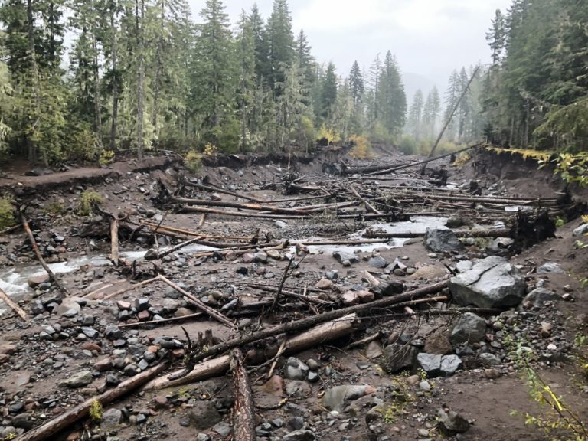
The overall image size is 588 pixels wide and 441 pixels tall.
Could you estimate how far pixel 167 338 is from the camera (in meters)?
6.73

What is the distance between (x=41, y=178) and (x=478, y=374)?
1763 centimetres

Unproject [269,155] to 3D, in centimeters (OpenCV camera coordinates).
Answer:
(-244, -663, 3659)

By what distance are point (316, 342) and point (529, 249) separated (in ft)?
25.1

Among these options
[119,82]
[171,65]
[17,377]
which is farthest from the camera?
[171,65]

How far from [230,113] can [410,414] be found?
34.1 meters

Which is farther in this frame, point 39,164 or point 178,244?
point 39,164

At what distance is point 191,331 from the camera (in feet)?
23.6

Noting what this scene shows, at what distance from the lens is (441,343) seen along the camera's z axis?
20.4ft

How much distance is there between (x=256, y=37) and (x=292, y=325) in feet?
144

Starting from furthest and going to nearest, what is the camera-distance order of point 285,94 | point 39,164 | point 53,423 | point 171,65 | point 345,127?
point 345,127 → point 285,94 → point 171,65 → point 39,164 → point 53,423

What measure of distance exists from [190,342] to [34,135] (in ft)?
53.0

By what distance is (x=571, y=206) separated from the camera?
13227 millimetres

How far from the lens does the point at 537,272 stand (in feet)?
26.6

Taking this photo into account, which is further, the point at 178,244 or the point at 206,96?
the point at 206,96

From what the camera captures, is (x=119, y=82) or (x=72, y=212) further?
(x=119, y=82)

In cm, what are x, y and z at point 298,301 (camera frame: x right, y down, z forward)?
(11, 170, 763)

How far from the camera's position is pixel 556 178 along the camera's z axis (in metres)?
20.9

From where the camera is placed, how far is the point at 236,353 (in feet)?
19.3

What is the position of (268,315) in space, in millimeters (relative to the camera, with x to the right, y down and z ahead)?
(-526, 1954, 7410)

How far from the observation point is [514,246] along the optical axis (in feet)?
35.4

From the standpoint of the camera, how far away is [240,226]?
53.6ft

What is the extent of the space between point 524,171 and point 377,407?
26188mm
